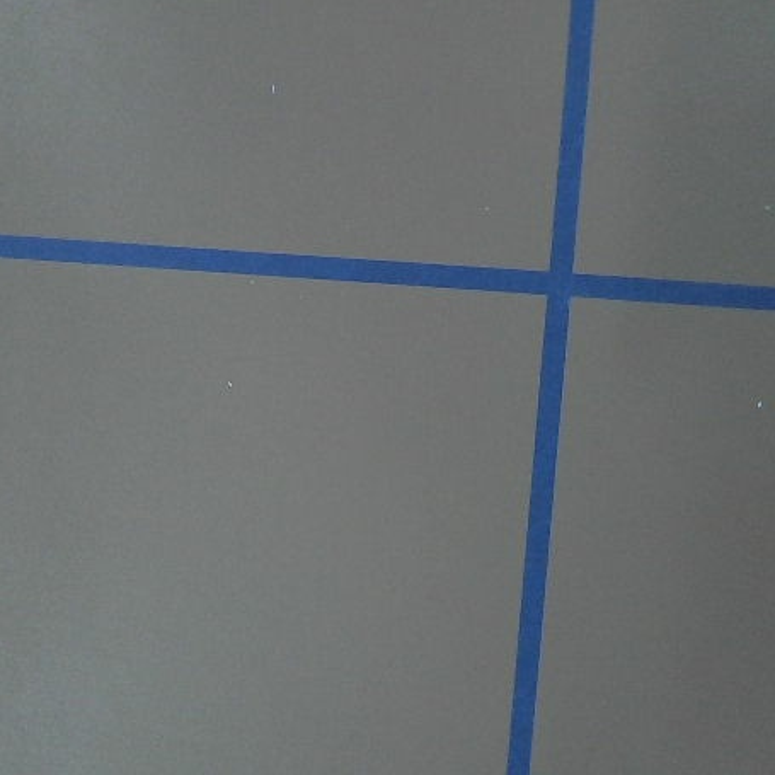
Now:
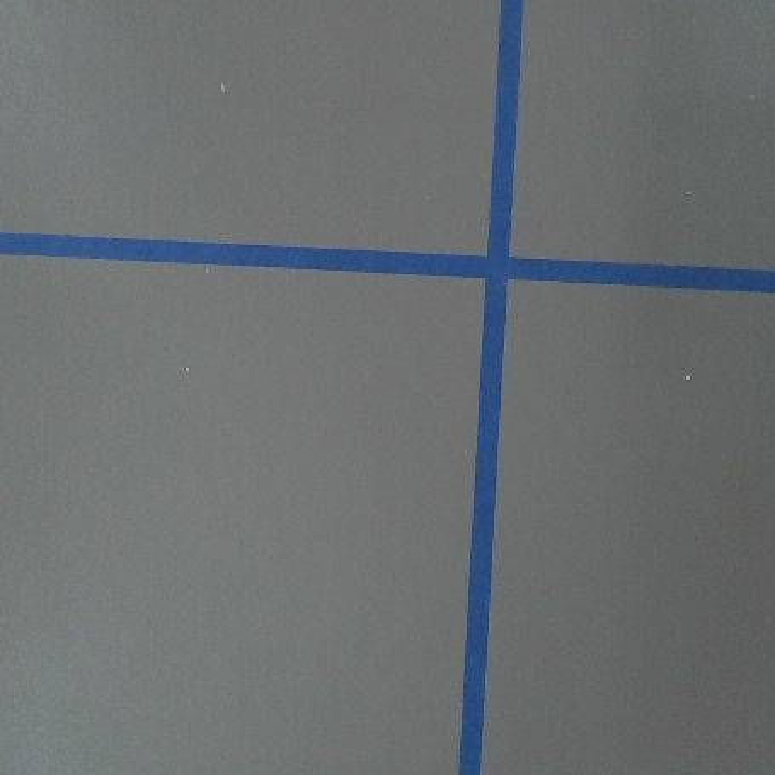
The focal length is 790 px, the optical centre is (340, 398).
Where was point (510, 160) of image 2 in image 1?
[576, 171]
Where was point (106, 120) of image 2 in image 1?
[150, 121]
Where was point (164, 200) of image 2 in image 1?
[209, 206]
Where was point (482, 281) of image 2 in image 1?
[544, 298]
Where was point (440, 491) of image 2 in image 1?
[493, 518]
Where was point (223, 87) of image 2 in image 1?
[274, 88]
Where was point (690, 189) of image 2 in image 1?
[767, 205]
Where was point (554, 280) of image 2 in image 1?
[620, 298]
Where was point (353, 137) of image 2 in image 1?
[410, 143]
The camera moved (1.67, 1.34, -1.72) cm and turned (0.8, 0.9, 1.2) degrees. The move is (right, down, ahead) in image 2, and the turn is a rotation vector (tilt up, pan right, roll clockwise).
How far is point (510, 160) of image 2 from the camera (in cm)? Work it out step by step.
Match in image 1: (576, 171)
Lens distortion: small
Corrected for the turn = (576, 171) rotated by (-0.8, -0.9, -1.2) degrees = (557, 179)
Shift in x = 557 − 510 = 47 px
Pixels from centre = 557 − 340 = 217 px
Depth = (focal length × move right − pixels from centre × move ahead) / shift = (790 × 1.67 − 217 × (-1.72)) / 47 = (1319.3 − (-373.24)) / 47 = 1692.54 / 47 = 36.0 cm
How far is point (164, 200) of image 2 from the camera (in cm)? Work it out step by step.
Match in image 1: (209, 206)
Lens distortion: small
Corrected for the turn = (209, 206) rotated by (-0.8, -0.9, -1.2) degrees = (193, 220)
Shift in x = 193 − 164 = 29 px
Pixels from centre = 193 − 340 = -147 px
Depth = (focal length × move right − pixels from centre × move ahead) / shift = (790 × 1.67 − (-147) × (-1.72)) / 29 = (1319.3 − 252.84) / 29 = 1066.46 / 29 = 36.8 cm
